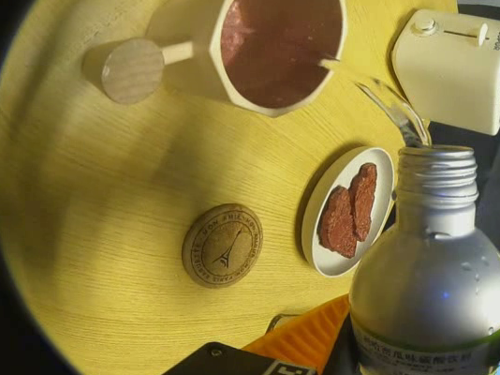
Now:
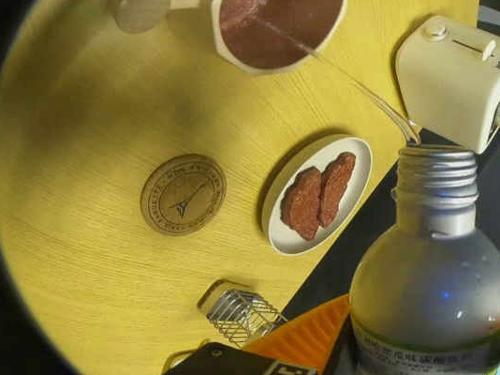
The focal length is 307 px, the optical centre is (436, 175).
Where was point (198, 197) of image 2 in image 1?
[238, 244]
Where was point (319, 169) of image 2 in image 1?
[345, 186]
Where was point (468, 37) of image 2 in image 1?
[457, 24]
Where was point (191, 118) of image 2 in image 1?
[209, 170]
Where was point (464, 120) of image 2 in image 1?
[474, 106]
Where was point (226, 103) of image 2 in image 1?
[239, 145]
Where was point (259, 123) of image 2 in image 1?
[278, 156]
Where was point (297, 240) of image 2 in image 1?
[340, 260]
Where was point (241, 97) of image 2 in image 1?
[252, 136]
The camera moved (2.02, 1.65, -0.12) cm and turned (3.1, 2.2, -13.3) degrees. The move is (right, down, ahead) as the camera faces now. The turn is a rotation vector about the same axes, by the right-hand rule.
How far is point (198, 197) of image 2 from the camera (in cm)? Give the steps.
Same point in image 1: (238, 244)
Lens distortion: too large to triangulate
Depth by eye ≈ 22.9 cm
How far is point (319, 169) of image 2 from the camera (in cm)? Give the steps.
Same point in image 1: (345, 186)
Lens distortion: too large to triangulate
Depth by eye ≈ 38.3 cm
